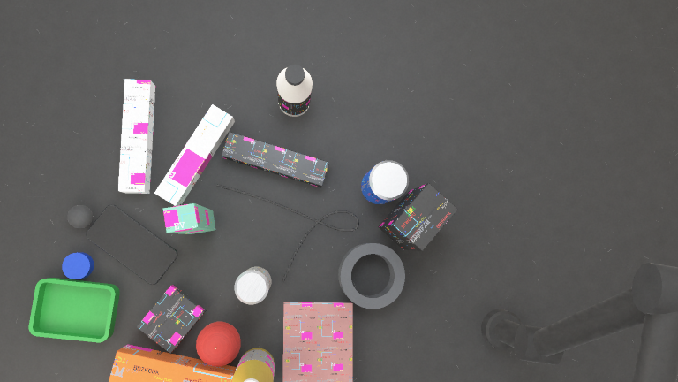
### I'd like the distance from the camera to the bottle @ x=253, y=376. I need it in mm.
896 millimeters

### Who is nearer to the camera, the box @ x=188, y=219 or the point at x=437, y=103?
The box @ x=188, y=219

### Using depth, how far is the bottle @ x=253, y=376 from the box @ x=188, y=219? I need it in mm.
257 millimeters

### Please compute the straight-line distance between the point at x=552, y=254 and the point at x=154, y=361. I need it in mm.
728 millimeters

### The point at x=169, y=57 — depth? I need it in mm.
1073 millimeters

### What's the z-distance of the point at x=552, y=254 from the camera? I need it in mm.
1100 millimeters

